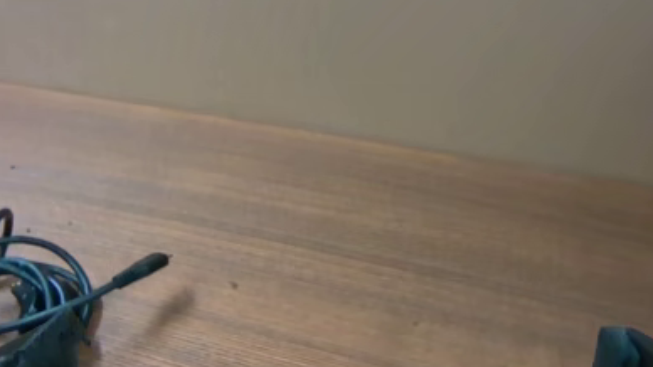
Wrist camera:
Question: how far away is the surface at (371, 85) from the camera in this shot
Answer: around 617 mm

Question: Can you tell how far the surface at (249, 53) is from the camera?
Answer: around 639 mm

Question: Which one is farther, camera-wise: the surface at (14, 359) or the surface at (170, 74)?
Answer: the surface at (170, 74)

Question: What's the distance to the surface at (327, 322) from the camera position?
Answer: around 374 mm

Question: Is it the case that the surface at (578, 32) is closer to the camera than the surface at (532, 298)? Return a boolean.
Answer: false

